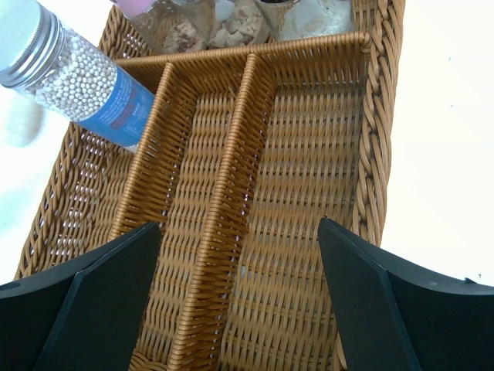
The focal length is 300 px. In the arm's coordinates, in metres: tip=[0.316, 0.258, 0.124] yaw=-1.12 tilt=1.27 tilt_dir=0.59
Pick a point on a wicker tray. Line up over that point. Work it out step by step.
Wicker tray: pixel (265, 141)
Spot straight below the gripper: (294, 254)
Error right in the image ≈ -0.017 m
Error up in the image ≈ 0.097 m
Image right, in the arm's axes = (cos(yaw), sin(yaw)) = (cos(-1.12), sin(-1.12)) = (0.436, -0.900)
Image up, in the arm's axes = (-sin(yaw), cos(yaw)) = (0.900, 0.436)
Move = error right × image right + error up × image up = -0.017 × (0.436, -0.900) + 0.097 × (0.900, 0.436) = (0.080, 0.058) m
Goal = tip + move = (0.316, 0.258) + (0.080, 0.058) = (0.396, 0.316) m
Length of the move = √(0.080² + 0.058²) = 0.099 m
Lined up to begin with (within 0.02 m)? 0.099 ≥ 0.02, so no
